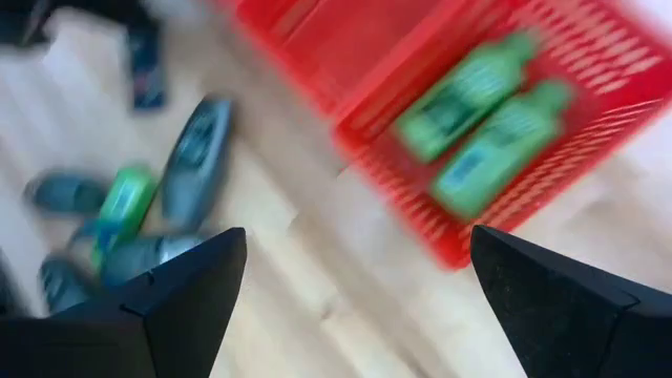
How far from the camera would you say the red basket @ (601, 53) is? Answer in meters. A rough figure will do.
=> I'd estimate 0.19 meters.
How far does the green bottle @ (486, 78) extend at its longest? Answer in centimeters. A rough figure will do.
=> 10 centimeters or so.
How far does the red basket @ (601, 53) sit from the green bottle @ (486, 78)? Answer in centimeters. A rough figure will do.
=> 6 centimeters
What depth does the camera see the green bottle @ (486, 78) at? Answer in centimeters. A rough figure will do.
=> I'd say 21 centimeters.
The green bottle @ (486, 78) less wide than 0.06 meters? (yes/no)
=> Yes
